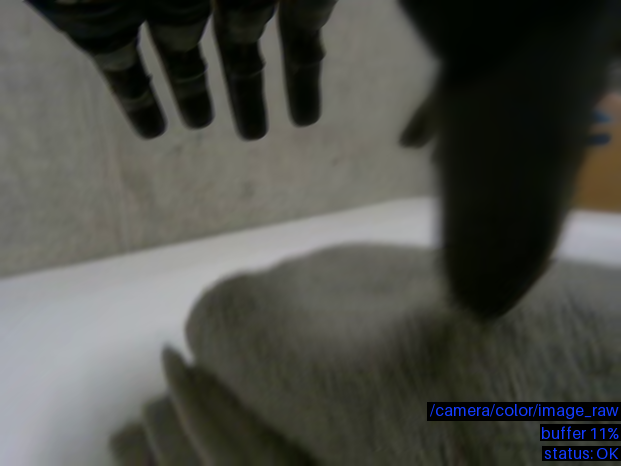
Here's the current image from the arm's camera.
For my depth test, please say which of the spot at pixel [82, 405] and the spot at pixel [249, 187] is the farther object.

spot at pixel [249, 187]

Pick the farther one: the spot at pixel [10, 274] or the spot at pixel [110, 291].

spot at pixel [10, 274]

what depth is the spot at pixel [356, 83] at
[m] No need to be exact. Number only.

0.79

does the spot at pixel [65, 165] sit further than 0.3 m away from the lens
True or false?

true

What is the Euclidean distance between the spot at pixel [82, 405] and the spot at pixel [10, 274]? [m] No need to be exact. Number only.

0.37

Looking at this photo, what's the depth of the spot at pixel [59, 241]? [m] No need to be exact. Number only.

0.53

